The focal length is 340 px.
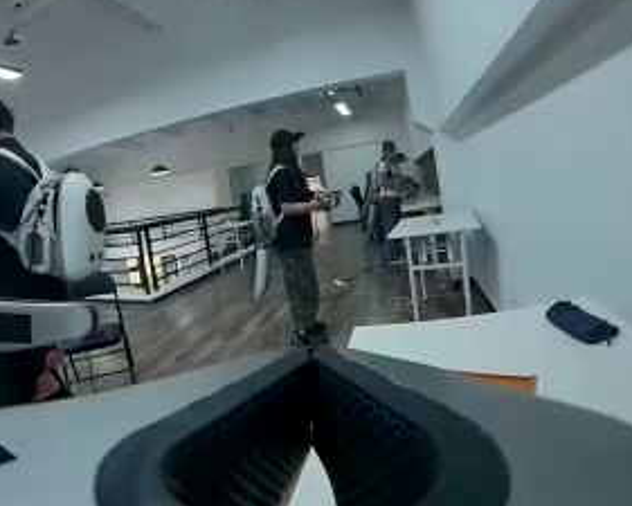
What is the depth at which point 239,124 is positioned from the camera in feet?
14.07

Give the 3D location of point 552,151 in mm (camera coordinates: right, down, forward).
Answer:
(854, -331, 1035)

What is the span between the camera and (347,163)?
4771 mm

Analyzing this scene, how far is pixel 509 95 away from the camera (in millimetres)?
1300

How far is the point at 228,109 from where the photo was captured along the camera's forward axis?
3.26 m

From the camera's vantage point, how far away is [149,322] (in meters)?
3.42

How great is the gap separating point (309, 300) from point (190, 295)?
2.30 meters

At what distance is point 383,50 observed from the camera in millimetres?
2778

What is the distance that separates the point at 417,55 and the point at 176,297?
394.3cm

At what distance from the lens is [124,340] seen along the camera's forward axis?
87.30 inches

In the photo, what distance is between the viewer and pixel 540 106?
1024 millimetres

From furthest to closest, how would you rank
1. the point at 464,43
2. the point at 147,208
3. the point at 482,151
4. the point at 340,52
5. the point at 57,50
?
the point at 147,208 > the point at 57,50 > the point at 340,52 > the point at 482,151 > the point at 464,43

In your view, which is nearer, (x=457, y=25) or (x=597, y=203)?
(x=597, y=203)

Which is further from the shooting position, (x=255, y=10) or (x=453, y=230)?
(x=255, y=10)

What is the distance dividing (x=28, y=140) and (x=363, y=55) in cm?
501.2

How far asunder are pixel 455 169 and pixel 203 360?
2.59m

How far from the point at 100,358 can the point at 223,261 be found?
2804 millimetres

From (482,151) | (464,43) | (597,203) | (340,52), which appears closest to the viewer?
(597,203)

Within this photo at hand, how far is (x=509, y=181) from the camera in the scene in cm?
158.9

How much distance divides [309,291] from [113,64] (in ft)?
12.16

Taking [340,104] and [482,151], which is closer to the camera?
[482,151]

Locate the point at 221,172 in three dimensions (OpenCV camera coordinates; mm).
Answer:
(-1316, -1093, 4499)

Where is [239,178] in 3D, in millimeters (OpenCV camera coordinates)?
(-1044, -987, 4455)
